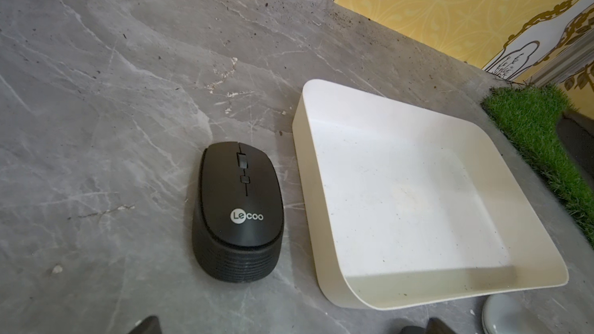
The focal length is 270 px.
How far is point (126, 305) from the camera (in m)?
0.145
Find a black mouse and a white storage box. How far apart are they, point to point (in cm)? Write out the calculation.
Black mouse: pixel (239, 204), depth ≈ 16.8 cm
White storage box: pixel (427, 228), depth ≈ 27.4 cm
Gap across the image ≈ 17.5 cm
Depth gap = 27.4 - 16.8 = 10.6 cm
Distance = √(gap across the image² + depth gap²) = √(17.5² + 10.6²) = 20.5 cm
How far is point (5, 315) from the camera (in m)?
0.126
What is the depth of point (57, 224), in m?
0.150
